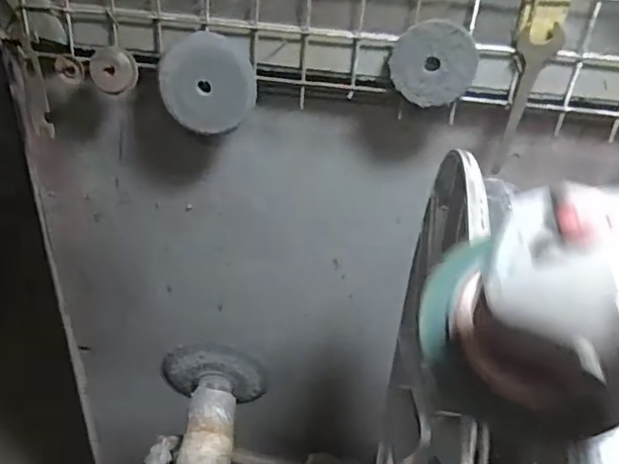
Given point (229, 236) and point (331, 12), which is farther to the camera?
point (229, 236)

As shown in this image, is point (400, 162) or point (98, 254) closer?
point (400, 162)

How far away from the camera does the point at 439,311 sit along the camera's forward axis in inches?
10.46

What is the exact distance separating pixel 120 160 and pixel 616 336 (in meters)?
0.674

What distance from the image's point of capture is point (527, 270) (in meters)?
0.201

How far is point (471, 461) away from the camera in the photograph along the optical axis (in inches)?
9.44

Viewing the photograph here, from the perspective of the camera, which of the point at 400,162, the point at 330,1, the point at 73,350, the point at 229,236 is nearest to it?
the point at 330,1

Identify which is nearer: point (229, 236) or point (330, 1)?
point (330, 1)

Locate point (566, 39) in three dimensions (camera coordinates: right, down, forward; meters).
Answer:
(0.242, -0.182, 0.581)

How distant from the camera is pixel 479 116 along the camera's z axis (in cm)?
67.2

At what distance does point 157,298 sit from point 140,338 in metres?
0.092

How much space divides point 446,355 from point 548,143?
1.622 ft

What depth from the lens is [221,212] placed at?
79.2 cm

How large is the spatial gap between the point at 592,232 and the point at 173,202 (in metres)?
0.652

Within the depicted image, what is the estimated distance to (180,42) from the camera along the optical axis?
0.619m

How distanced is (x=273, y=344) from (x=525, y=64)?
0.499 meters

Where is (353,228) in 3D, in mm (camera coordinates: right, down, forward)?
(56, -4, 768)

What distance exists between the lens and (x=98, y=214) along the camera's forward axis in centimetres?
79.1

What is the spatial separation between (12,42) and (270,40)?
0.295 meters

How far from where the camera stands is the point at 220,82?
24.82 inches

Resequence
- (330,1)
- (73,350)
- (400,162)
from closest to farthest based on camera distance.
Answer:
1. (330,1)
2. (400,162)
3. (73,350)

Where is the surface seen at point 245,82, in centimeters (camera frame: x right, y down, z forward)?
(-6.9, -15.9, 63.1)

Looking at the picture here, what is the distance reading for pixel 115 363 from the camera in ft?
3.143
